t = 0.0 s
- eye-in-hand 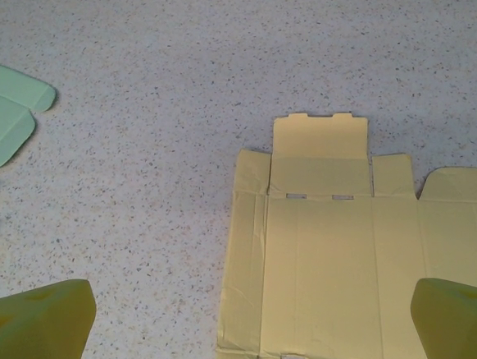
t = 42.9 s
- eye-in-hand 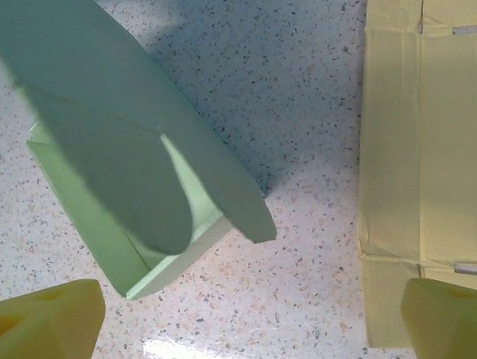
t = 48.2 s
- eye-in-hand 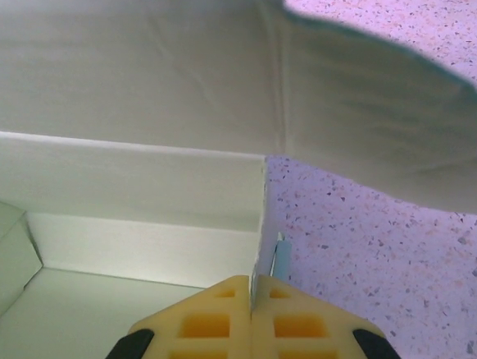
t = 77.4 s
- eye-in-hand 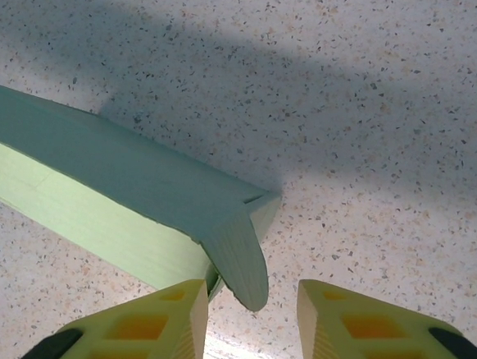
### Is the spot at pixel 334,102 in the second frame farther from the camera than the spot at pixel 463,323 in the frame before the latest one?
Yep.

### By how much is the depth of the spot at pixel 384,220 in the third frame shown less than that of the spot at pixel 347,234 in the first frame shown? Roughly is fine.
5 inches.

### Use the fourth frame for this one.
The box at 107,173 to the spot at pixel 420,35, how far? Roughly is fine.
8 inches.

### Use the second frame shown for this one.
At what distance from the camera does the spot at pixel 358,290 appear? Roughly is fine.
8 inches.

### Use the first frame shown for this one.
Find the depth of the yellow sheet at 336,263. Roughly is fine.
11 inches.

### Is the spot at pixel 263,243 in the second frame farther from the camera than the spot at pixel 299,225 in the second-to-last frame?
Yep.

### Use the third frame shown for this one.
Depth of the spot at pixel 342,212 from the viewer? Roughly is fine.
7 inches.

